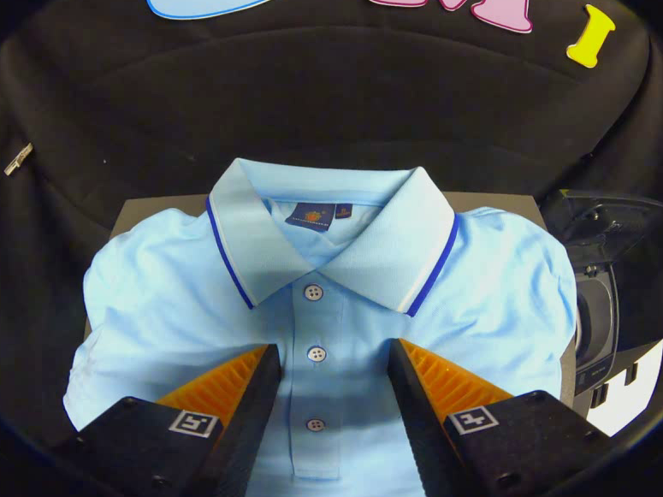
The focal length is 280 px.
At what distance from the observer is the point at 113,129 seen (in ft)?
1.634

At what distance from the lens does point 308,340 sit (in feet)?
0.446

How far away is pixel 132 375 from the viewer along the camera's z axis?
120 mm

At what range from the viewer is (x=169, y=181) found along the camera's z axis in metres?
0.720

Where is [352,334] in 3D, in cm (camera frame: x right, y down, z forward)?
(1.0, 5.0, 13.7)

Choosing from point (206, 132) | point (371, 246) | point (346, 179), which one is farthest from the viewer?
point (206, 132)

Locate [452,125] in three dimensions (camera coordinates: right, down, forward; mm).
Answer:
(302, -351, 591)

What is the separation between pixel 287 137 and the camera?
0.618 metres

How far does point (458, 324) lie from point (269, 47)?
0.579 meters

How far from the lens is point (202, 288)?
15.7 cm

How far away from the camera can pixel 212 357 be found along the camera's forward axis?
0.134 m

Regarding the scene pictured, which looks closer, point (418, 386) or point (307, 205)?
point (418, 386)

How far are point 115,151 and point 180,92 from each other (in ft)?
1.038

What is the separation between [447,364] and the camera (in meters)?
0.102

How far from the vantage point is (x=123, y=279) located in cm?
15.4

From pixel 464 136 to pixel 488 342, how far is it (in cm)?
68.7

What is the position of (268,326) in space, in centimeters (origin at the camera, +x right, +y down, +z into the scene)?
(-3.4, 4.8, 14.4)

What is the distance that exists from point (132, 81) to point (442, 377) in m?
0.738

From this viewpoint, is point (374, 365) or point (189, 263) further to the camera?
point (189, 263)

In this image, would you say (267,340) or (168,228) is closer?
(267,340)

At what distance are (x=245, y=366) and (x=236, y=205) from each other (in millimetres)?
113

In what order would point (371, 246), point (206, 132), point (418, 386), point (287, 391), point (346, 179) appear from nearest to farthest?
point (418, 386) < point (287, 391) < point (371, 246) < point (346, 179) < point (206, 132)

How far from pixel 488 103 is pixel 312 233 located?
657 mm
